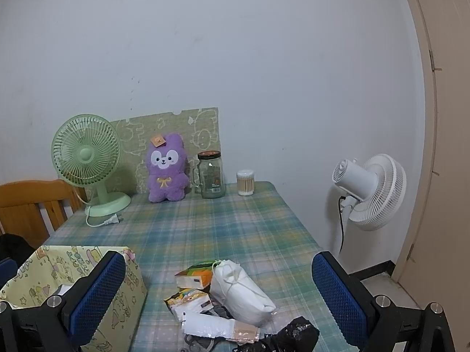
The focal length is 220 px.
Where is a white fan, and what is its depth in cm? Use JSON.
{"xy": [374, 185], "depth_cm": 63.1}
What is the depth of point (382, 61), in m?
0.660
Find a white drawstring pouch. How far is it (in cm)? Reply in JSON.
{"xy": [233, 287], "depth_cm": 24.6}
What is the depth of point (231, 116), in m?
0.735
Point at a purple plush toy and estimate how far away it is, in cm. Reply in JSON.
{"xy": [167, 159], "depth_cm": 69.2}
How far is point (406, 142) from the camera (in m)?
0.790
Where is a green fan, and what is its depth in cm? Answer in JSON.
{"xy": [86, 143], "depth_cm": 53.8}
